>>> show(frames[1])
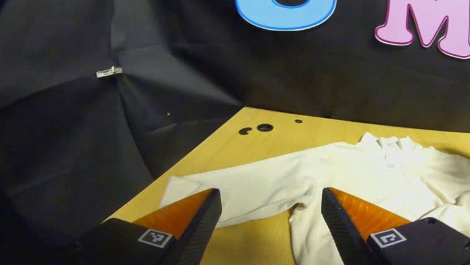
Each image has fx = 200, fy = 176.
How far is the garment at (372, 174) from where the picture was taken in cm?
34.5
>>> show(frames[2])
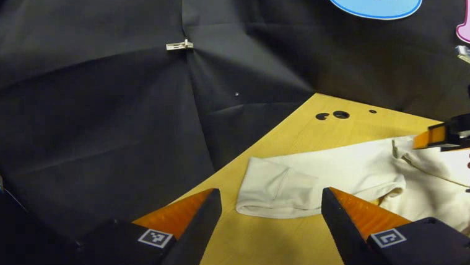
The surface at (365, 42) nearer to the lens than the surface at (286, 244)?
No
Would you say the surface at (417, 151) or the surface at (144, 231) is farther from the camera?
surface at (417, 151)
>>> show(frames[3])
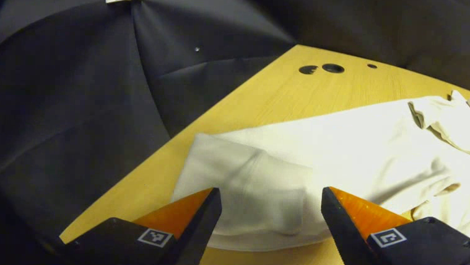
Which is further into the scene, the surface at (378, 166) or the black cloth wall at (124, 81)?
black cloth wall at (124, 81)
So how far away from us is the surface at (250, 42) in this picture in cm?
50.7
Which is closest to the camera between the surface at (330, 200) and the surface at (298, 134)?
surface at (330, 200)
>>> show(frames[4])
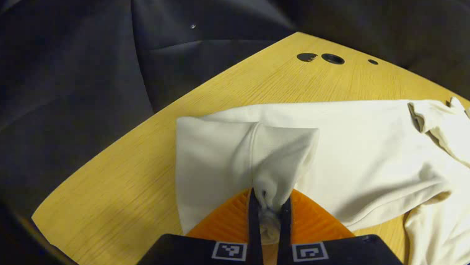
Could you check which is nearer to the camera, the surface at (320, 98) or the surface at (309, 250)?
surface at (309, 250)
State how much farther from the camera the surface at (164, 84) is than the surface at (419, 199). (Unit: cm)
42.8
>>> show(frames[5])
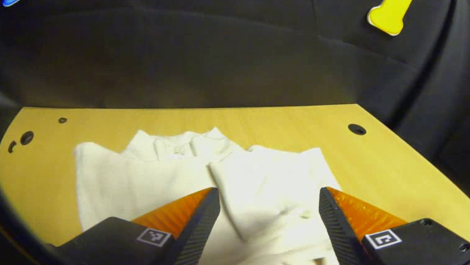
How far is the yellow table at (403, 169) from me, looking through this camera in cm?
30.2
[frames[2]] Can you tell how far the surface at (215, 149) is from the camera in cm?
80.7
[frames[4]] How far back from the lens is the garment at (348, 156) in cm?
18.4
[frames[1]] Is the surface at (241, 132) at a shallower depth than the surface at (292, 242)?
No
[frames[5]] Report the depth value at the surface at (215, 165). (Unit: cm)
28.4
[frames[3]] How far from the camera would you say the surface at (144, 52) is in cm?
46.7
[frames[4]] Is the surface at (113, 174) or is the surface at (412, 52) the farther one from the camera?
surface at (412, 52)
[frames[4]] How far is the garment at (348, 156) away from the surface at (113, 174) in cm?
24.7
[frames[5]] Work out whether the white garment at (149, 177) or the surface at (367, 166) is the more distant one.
surface at (367, 166)
